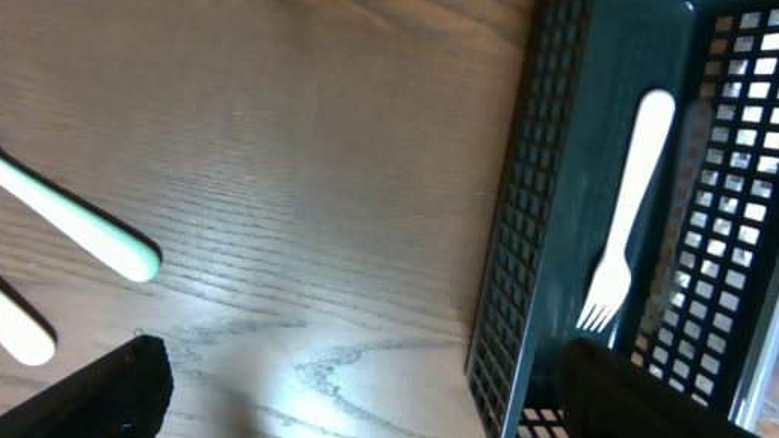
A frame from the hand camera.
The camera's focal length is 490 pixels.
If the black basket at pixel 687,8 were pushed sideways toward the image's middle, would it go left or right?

left

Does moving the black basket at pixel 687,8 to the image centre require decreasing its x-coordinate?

yes

